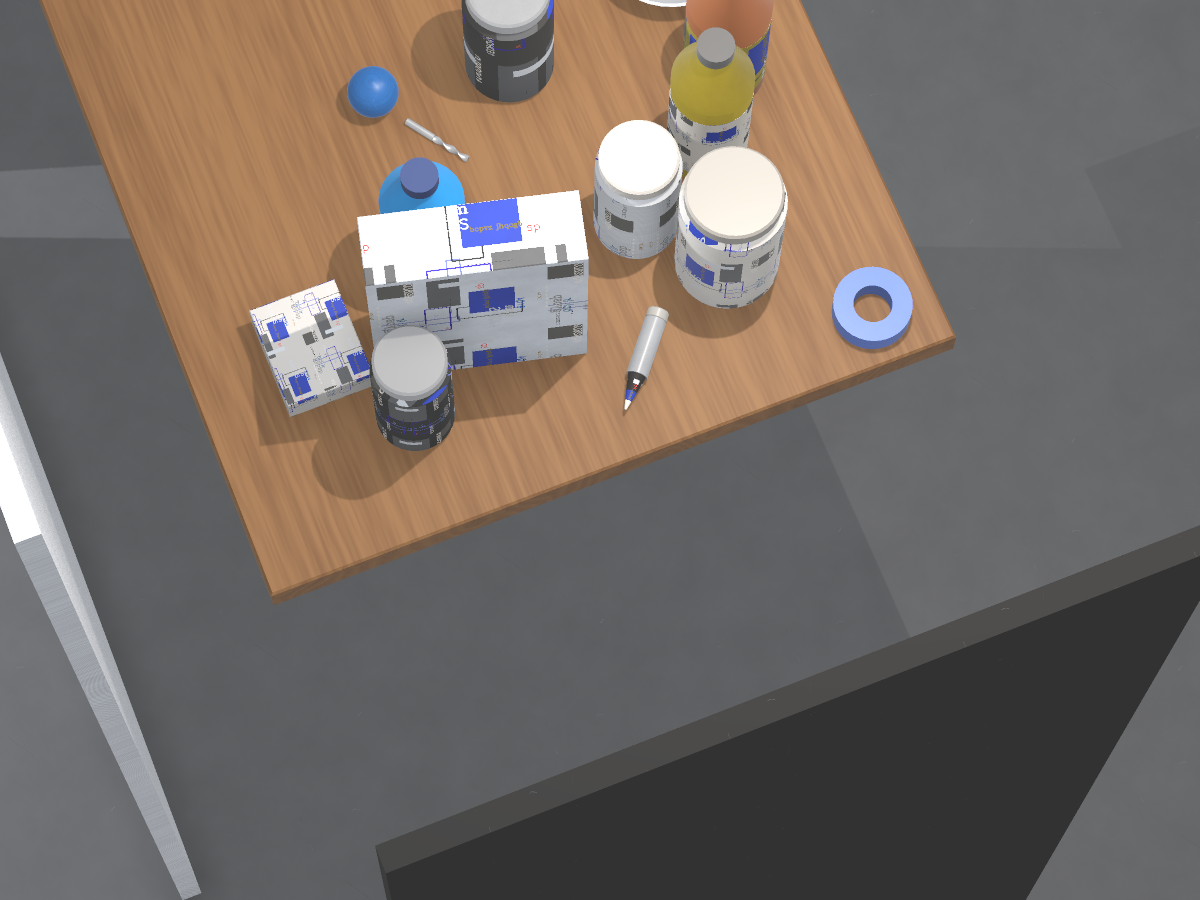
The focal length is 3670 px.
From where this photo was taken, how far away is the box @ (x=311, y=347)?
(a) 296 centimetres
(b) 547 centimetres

a

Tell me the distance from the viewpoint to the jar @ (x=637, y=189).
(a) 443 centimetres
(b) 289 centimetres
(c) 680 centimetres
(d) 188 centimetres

b

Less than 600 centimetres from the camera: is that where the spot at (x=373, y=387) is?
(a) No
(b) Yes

b

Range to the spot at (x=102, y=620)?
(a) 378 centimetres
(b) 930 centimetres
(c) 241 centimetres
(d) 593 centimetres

a

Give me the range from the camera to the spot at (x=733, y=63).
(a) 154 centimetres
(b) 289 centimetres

b

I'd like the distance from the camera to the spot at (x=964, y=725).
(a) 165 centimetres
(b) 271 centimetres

b

